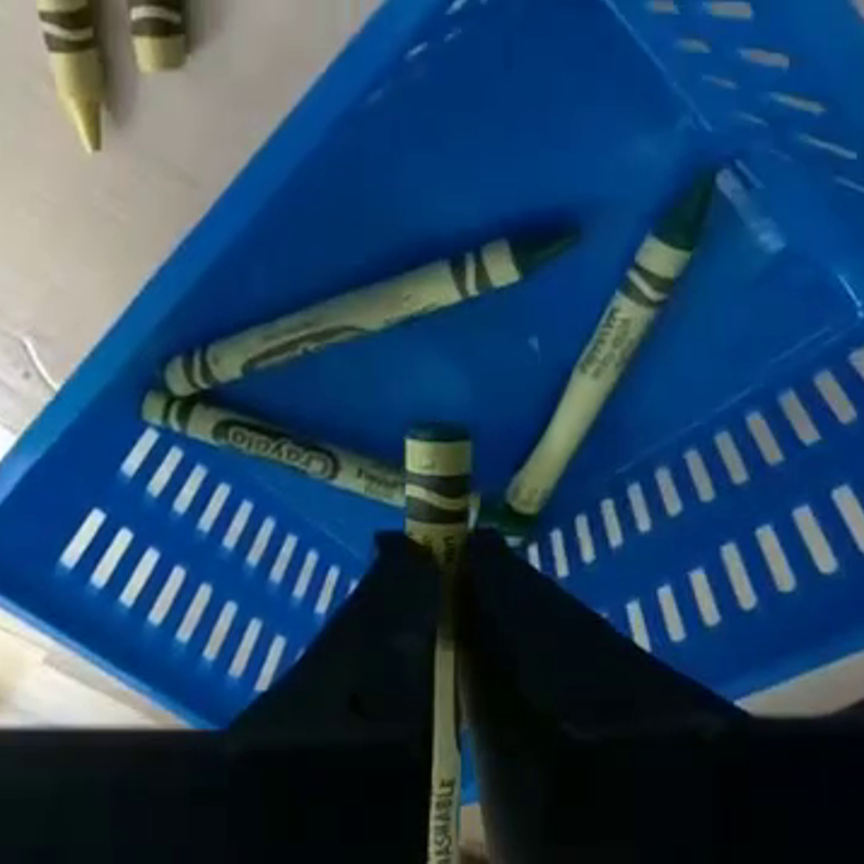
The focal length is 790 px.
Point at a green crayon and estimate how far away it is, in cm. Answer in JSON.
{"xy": [464, 276], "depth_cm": 14.7}
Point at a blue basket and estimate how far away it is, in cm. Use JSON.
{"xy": [855, 464], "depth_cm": 13.6}
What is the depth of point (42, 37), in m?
0.14
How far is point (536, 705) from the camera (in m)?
0.06
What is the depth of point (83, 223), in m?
0.16
